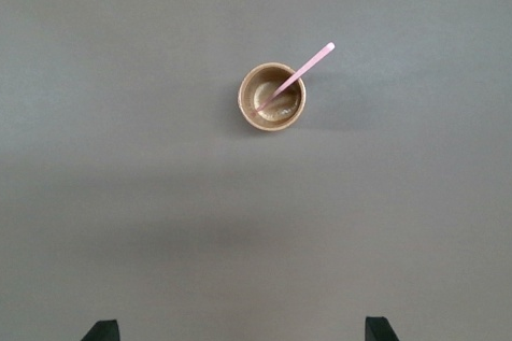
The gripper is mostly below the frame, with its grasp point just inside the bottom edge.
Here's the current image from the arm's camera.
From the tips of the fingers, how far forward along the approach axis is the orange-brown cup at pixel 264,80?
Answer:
41.7 centimetres
